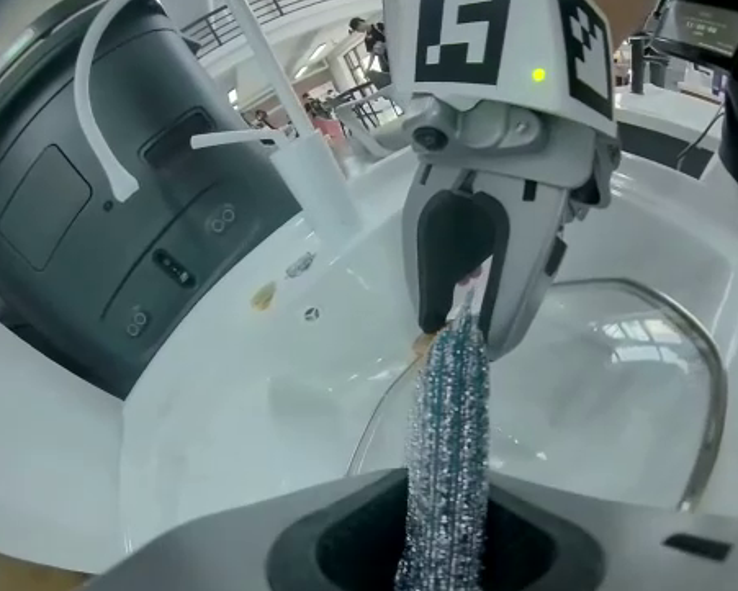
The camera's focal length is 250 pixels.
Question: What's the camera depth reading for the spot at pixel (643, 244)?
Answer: 13.1 cm

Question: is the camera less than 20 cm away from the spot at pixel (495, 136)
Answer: yes

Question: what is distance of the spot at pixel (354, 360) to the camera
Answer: 31.3 cm

